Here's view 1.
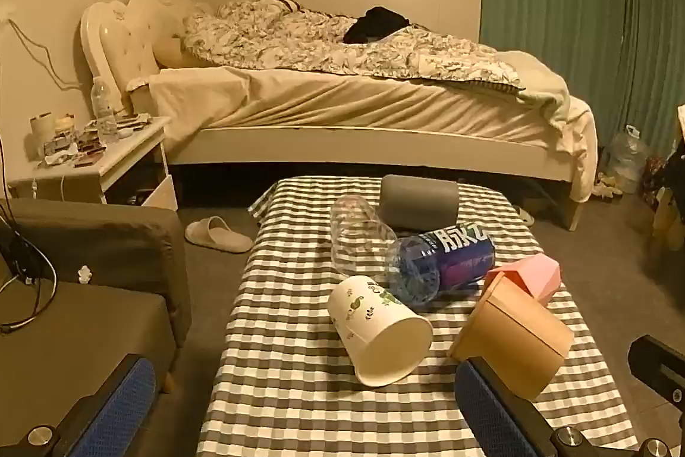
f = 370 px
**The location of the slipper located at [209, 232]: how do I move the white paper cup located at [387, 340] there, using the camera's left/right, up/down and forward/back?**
Left 41.5 cm, up 14.8 cm, forward 107.3 cm.

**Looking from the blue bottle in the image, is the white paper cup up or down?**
Down.

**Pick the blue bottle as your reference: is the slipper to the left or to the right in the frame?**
Left.

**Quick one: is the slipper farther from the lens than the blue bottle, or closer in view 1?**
Farther.

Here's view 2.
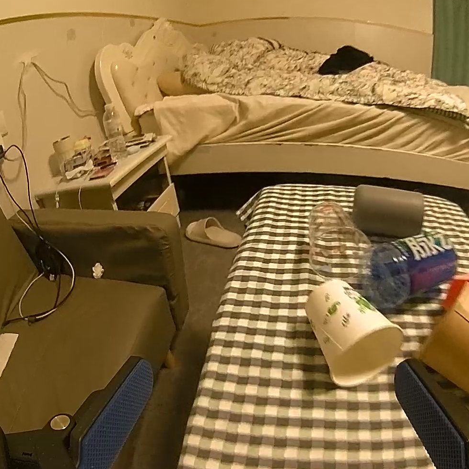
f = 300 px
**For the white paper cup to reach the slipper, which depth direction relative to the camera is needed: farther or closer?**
Farther.

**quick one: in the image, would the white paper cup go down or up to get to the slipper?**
Up.

